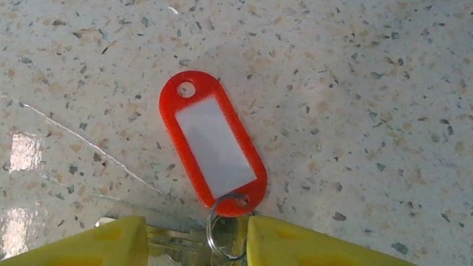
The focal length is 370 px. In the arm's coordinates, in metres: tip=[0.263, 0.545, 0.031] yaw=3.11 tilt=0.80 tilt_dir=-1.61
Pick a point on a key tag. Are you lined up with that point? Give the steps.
Key tag: at (220, 157)
Spot straight below the gripper: (196, 233)
Error right in the picture: about 0.007 m
Error up in the picture: about 0.022 m
Picture right, in the arm's axes = (cos(yaw), sin(yaw)) = (cos(3.11), sin(3.11)) = (-1.000, 0.032)
Picture up, in the arm's axes = (-sin(yaw), cos(yaw)) = (-0.032, -1.000)
Move = error right * picture right + error up * picture up = 0.007 * (-1.000, 0.032) + 0.022 * (-0.032, -1.000) = (-0.008, -0.022) m
Target = tip + move = (0.263, 0.545) + (-0.008, -0.022) = (0.255, 0.523) m
Distance to move = sqrt((-0.008)^2 + (-0.022)^2) = 0.023 m
Lined up (within 0.02 m)? 0.023 >= 0.02, so no
